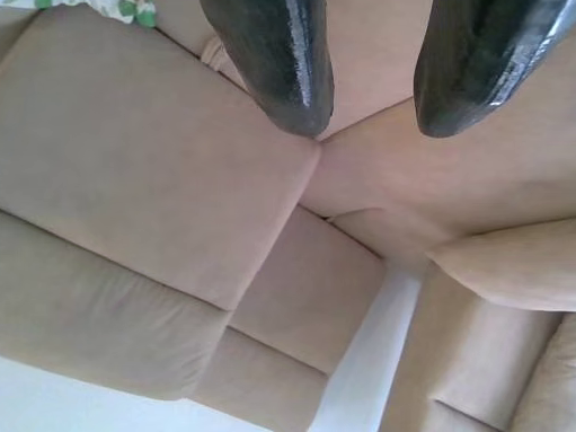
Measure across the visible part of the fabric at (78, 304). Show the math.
True span ≈ 22.5 cm
Endpoints: (49, 370), (99, 257)
Apparent span = √((99 - 49)² + (370 - 257)²) = 124 px
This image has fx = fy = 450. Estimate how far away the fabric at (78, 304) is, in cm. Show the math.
Distance = focal length · true span / apparent span = 450 · 22.5 / 124 = 81.7 cm
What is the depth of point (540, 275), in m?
0.927
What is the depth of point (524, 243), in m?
0.940
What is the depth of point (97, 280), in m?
0.838
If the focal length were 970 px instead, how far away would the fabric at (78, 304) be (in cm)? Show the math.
Distance = focal length · true span / apparent span = 970 · 22.5 / 124 = 176.0 cm
